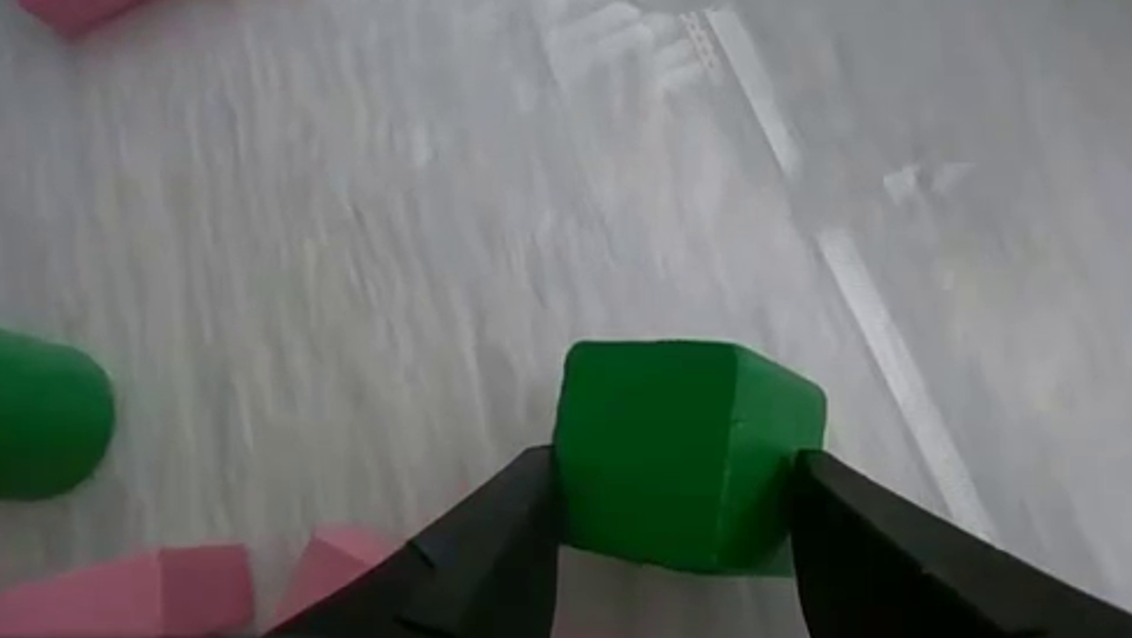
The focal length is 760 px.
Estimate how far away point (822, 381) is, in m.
0.128
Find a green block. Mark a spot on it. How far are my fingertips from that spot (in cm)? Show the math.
Where the fingertips would meet: pixel (677, 485), depth: about 10.9 cm
Green block: pixel (687, 448), depth: about 9.4 cm
Ahead = object depth - fingertip depth = 9.4 - 10.9 = -1.5 cm
Right of the fingertips: about 0.0 cm
Down from the fingertips: about -0.7 cm
Straight-line distance = sqrt(ahead^2 + right^2 + down^2) = sqrt((-1.5)^2 + 0.0^2 + (-0.7)^2) = 1.7 cm
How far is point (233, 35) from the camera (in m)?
0.150
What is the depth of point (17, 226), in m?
0.148
